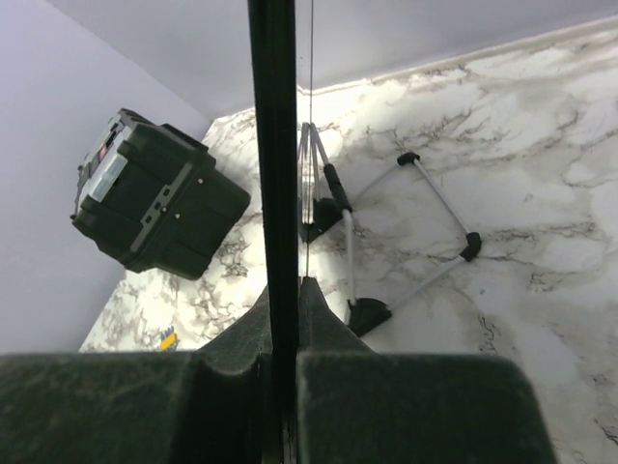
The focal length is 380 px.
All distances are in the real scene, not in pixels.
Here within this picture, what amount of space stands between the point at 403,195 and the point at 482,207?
0.298 ft

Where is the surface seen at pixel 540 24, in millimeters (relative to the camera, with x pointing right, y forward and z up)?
(223, 365, 204)

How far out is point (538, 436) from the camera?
0.097 feet

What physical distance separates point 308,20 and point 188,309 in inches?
18.54

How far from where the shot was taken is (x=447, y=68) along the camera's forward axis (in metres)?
0.444

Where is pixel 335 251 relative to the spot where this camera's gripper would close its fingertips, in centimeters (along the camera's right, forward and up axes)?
(3.3, 28.1, 0.0)

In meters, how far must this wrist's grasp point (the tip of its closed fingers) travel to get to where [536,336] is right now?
0.191

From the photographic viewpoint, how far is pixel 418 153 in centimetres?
41.0

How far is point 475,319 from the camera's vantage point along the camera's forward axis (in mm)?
283

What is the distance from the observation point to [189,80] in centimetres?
88.5

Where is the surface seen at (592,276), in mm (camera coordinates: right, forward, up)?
(182, 243, -28)

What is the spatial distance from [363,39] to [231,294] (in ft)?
1.299

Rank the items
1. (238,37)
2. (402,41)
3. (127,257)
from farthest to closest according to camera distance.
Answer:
(238,37)
(127,257)
(402,41)

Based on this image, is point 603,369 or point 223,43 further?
point 223,43

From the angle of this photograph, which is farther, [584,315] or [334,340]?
[584,315]

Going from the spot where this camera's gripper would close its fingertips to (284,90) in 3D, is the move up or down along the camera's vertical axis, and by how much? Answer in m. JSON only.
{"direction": "up", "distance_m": 0.043}

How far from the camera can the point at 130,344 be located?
71.5 cm

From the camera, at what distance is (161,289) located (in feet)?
2.405

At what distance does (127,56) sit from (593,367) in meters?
1.052

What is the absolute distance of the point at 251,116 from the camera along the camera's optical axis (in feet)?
2.748

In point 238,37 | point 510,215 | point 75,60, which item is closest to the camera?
point 510,215

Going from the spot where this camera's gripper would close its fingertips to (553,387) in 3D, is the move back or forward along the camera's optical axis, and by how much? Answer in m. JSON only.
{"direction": "forward", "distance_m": 0.081}

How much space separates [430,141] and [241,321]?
0.364 m

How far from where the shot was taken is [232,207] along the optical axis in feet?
2.042

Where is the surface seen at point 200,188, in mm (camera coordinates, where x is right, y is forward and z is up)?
(-169, 576, 70)

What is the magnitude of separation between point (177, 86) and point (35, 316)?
25.87 inches

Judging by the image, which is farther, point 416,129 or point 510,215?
point 416,129
